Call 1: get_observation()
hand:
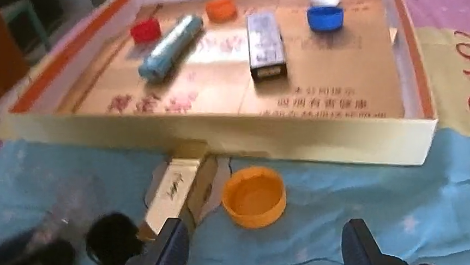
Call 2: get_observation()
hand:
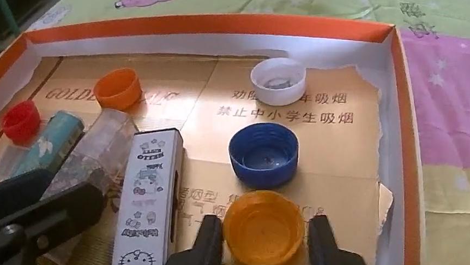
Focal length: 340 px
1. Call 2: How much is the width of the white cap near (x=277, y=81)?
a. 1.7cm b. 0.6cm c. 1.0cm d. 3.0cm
d
